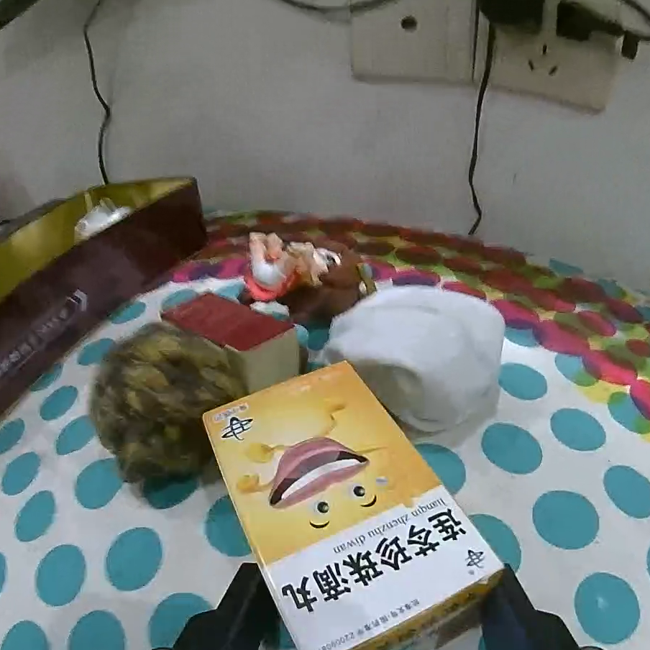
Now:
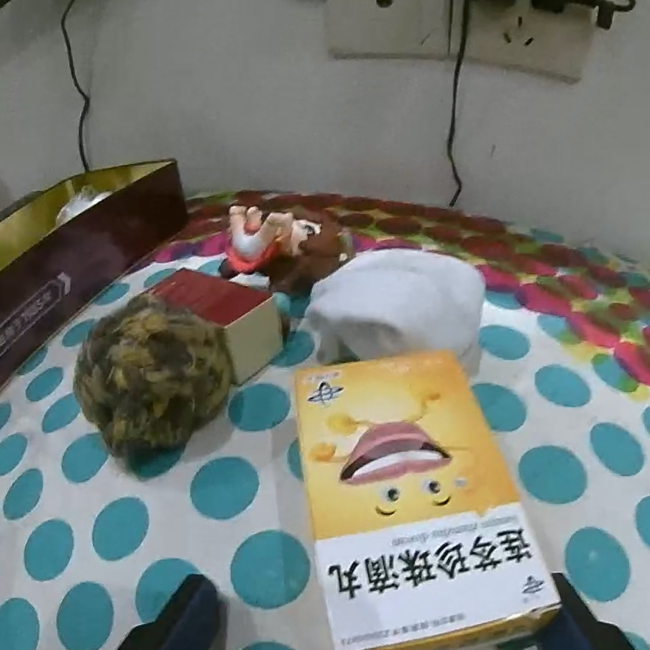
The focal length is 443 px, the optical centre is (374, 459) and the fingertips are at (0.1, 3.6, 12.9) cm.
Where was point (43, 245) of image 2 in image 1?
[60, 260]
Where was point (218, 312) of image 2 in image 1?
[236, 339]
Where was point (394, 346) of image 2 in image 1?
[412, 390]
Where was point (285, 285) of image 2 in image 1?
[304, 316]
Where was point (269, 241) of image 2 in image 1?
[290, 271]
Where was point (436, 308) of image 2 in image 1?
[454, 350]
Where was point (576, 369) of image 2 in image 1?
[592, 410]
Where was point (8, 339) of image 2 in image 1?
[23, 355]
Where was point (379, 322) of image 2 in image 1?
[397, 365]
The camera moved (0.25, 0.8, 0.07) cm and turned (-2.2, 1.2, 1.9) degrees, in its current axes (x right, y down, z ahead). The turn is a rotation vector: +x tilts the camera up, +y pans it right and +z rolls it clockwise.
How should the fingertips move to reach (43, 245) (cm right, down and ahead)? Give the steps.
Match in image 1: (60, 260)
Lens distortion: too large to triangulate
Depth ≈ 16.9 cm
Right of the camera ≈ -18.0 cm
Down from the camera ≈ -11.6 cm
Offset = (right, down, depth) - fingertips = (-18.0, -11.6, 16.9) - (0.1, 3.6, 12.9) = (-18.1, -15.2, 4.0) cm
Would closing now pinch that exact spot? no
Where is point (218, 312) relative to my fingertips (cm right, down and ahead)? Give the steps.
Match in image 1: (236, 339)
Lens distortion: too large to triangulate
Depth ≈ 15.4 cm
Right of the camera ≈ -5.9 cm
Down from the camera ≈ -5.6 cm
Offset = (right, down, depth) - fingertips = (-5.9, -5.6, 15.4) - (0.1, 3.6, 12.9) = (-6.0, -9.2, 2.5) cm
Would closing now pinch that exact spot? no
